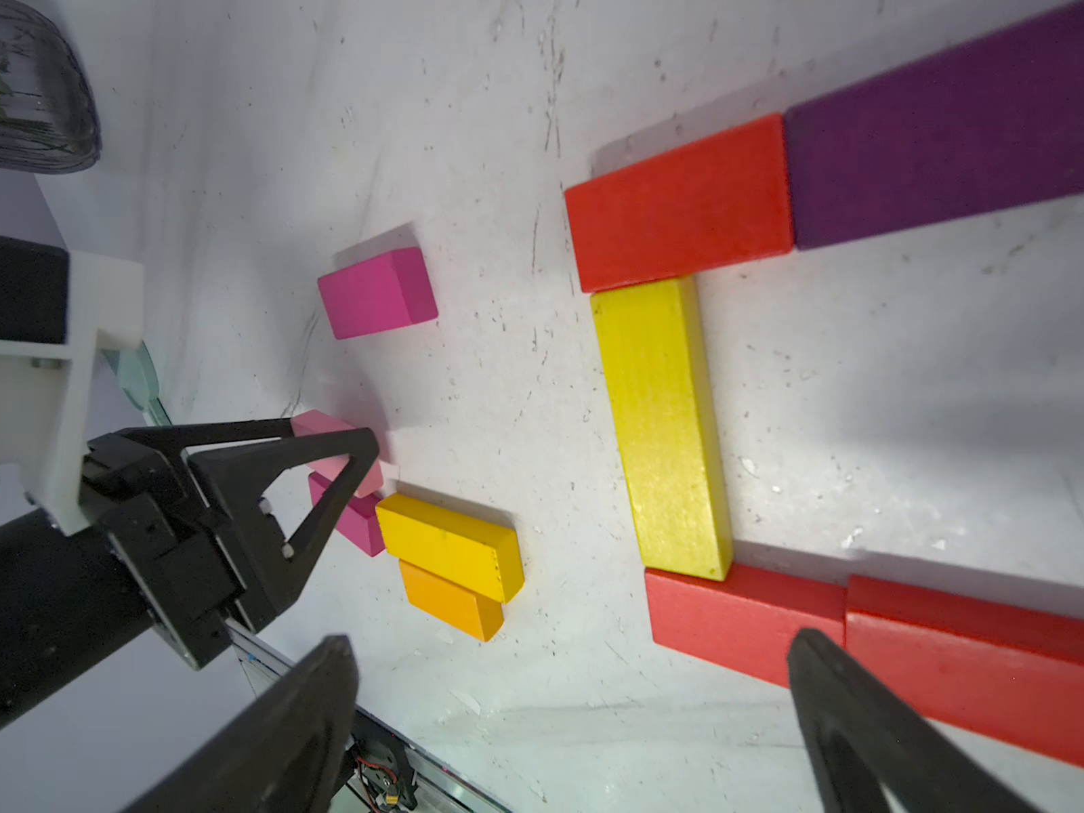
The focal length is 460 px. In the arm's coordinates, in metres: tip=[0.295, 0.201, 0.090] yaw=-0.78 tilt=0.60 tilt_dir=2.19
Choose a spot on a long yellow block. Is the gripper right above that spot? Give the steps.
Long yellow block: pixel (664, 429)
Going straight down, the gripper lands at: (682, 507)
Error right in the image ~ -0.008 m
Error up in the image ~ 0.023 m
Image right, in the arm's axes = (cos(yaw), sin(yaw)) = (cos(-0.78), sin(-0.78)) = (0.711, -0.703)
Image up, in the arm's axes = (-sin(yaw), cos(yaw)) = (0.703, 0.711)
Move = error right * image right + error up * image up = -0.008 * (0.711, -0.703) + 0.023 * (0.703, 0.711) = (0.010, 0.022) m
Target = tip + move = (0.295, 0.201) + (0.010, 0.022) = (0.305, 0.223) m
Length of the move = sqrt(0.010**2 + 0.022**2) = 0.024 m
Lined up (within 0.02 m)? 0.024 >= 0.02, so no
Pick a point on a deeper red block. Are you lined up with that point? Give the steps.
Deeper red block: pixel (1017, 676)
Going straight down, the gripper lands at: (682, 507)
Error right in the image ~ 0.083 m
Error up in the image ~ -0.014 m
Image right, in the arm's axes = (cos(yaw), sin(yaw)) = (cos(-0.78), sin(-0.78)) = (0.711, -0.703)
Image up, in the arm's axes = (-sin(yaw), cos(yaw)) = (0.703, 0.711)
Move = error right * image right + error up * image up = 0.083 * (0.711, -0.703) + (-0.014) * (0.703, 0.711) = (0.049, -0.068) m
Target = tip + move = (0.295, 0.201) + (0.049, -0.068) = (0.344, 0.133) m
Length of the move = sqrt(0.049**2 + (-0.068)**2) = 0.084 m
Lined up (within 0.02 m)? 0.084 >= 0.02, so no
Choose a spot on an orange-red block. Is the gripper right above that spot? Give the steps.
Orange-red block: pixel (681, 204)
Going straight down, the gripper lands at: (682, 507)
Error right in the image ~ -0.007 m
Error up in the image ~ 0.083 m
Image right, in the arm's axes = (cos(yaw), sin(yaw)) = (cos(-0.78), sin(-0.78)) = (0.711, -0.703)
Image up, in the arm's axes = (-sin(yaw), cos(yaw)) = (0.703, 0.711)
Move = error right * image right + error up * image up = -0.007 * (0.711, -0.703) + 0.083 * (0.703, 0.711) = (0.053, 0.064) m
Target = tip + move = (0.295, 0.201) + (0.053, 0.064) = (0.348, 0.265) m
Length of the move = sqrt(0.053**2 + 0.064**2) = 0.083 m
Lined up (within 0.02 m)? 0.083 >= 0.02, so no
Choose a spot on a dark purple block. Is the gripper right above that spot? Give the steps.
Dark purple block: pixel (994, 119)
Going straight down, the gripper lands at: (682, 507)
Error right in the image ~ 0.050 m
Error up in the image ~ 0.096 m
Image right, in the arm's axes = (cos(yaw), sin(yaw)) = (cos(-0.78), sin(-0.78)) = (0.711, -0.703)
Image up, in the arm's axes = (-sin(yaw), cos(yaw)) = (0.703, 0.711)
Move = error right * image right + error up * image up = 0.050 * (0.711, -0.703) + 0.096 * (0.703, 0.711) = (0.103, 0.033) m
Target = tip + move = (0.295, 0.201) + (0.103, 0.033) = (0.398, 0.234) m
Length of the move = sqrt(0.103**2 + 0.033**2) = 0.108 m
Lined up (within 0.02 m)? 0.108 >= 0.02, so no
